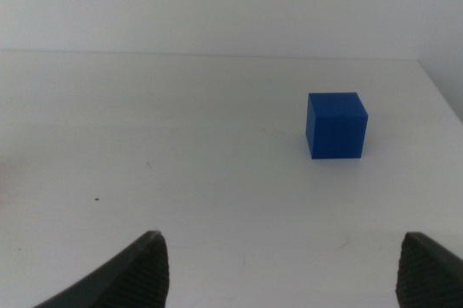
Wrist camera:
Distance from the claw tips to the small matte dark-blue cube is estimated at 10.7in.
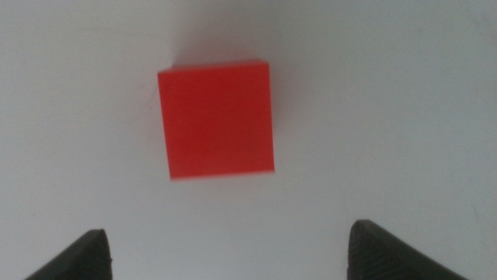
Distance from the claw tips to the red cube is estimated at 2.8in.
